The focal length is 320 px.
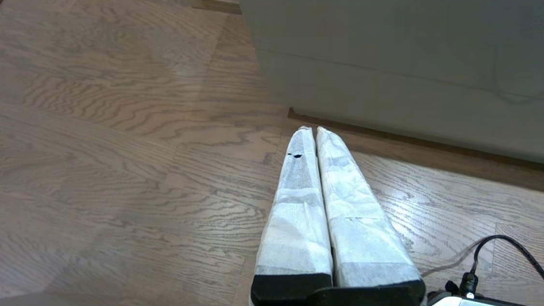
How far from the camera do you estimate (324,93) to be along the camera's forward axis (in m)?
0.769

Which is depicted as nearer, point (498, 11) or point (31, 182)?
point (498, 11)

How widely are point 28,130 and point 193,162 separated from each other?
640 mm

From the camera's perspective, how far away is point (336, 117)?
2.941 feet

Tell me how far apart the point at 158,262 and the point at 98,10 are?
1.009 metres

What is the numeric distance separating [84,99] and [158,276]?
67.9 cm

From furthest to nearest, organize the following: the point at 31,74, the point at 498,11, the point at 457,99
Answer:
the point at 31,74 > the point at 457,99 > the point at 498,11

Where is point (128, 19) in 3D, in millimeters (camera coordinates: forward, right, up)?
(1219, -549, 512)

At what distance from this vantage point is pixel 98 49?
119.5 cm

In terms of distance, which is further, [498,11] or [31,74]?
[31,74]

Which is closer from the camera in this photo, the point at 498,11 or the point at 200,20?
the point at 498,11

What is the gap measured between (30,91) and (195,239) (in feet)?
2.861

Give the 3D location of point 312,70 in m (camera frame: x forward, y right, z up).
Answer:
(0.687, 0.090, 0.181)

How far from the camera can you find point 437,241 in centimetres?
81.3

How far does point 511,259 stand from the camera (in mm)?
764

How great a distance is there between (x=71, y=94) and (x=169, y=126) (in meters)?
0.416

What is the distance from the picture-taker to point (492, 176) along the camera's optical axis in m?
0.838

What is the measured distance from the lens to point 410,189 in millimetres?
868

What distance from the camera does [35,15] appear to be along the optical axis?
1.311 m

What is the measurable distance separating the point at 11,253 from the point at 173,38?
0.867 m

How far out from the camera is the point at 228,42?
1.112 metres

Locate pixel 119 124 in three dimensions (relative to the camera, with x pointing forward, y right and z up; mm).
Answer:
(1072, -510, 95)

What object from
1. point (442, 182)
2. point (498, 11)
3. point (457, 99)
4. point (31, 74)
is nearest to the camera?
point (498, 11)
